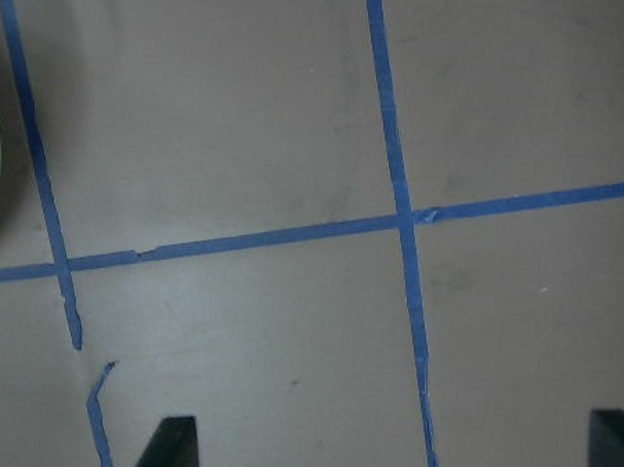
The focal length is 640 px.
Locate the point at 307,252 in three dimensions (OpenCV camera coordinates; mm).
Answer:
(-3, 13, 448)

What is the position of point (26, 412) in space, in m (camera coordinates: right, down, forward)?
(-0.212, 0.133, 0.496)

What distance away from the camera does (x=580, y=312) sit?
0.441m

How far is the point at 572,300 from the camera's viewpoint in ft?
1.443

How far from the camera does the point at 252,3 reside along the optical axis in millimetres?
411

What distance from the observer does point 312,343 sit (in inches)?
18.27

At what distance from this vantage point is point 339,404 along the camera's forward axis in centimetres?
47.4

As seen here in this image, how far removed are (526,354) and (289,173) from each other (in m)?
0.209

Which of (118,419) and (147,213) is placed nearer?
(147,213)

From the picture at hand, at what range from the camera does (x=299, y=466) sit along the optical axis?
48.8cm

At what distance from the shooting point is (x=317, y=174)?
43.5 cm

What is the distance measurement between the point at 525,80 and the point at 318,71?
0.135 meters

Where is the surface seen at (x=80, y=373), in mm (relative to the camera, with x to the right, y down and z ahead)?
(-169, 102, 485)

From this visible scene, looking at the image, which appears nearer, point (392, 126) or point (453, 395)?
point (392, 126)

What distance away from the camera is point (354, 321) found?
0.457 meters

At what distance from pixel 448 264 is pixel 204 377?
0.640 ft

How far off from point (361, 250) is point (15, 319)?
25.6cm

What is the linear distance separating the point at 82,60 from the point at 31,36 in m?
0.037

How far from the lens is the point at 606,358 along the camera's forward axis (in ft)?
1.468

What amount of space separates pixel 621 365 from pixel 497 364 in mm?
87

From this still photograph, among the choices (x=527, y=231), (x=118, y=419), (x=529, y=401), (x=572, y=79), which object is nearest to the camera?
(x=572, y=79)

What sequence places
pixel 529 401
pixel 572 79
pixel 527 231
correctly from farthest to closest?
pixel 529 401, pixel 527 231, pixel 572 79

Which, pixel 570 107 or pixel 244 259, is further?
pixel 244 259
